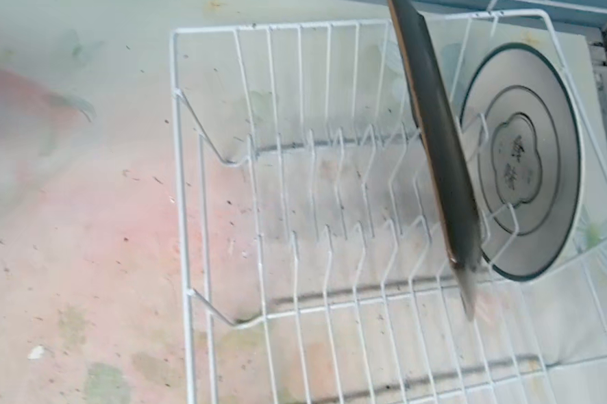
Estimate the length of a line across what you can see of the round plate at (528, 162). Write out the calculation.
Physical span ≈ 16.8 cm
Edge pixels: (509, 43), (543, 270)
Span in pixels = √((543 − 509)² + (270 − 43)²) = 230 px
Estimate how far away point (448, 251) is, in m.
0.226
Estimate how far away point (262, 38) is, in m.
0.520
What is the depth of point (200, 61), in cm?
49.8
